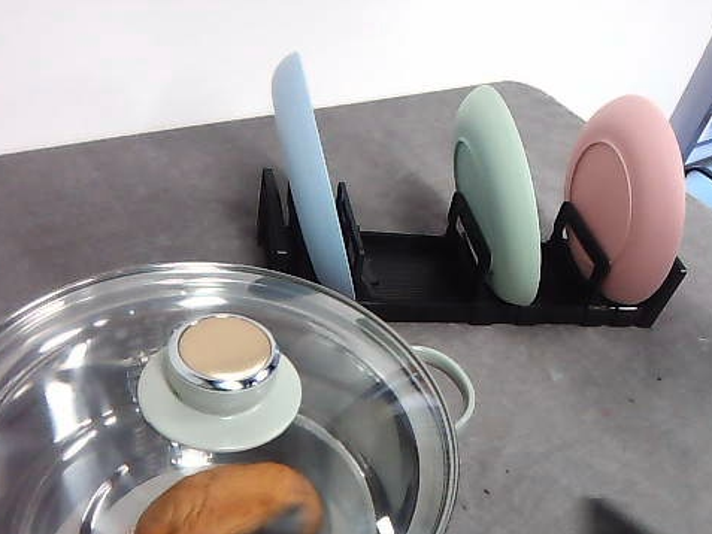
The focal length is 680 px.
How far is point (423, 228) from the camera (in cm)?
75.6
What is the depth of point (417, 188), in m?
0.813
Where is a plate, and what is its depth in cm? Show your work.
Pixel: (491, 170)
Opposite edges: (471, 93), (524, 304)
Size in the image = √((524 - 471)² + (304 - 93)²) = 218 px
Actual size ≈ 19.1 cm
Distance = focal length · actual size / size in the image = 680 · 19.1 / 218 = 59.6 cm
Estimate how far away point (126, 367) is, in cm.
39.0
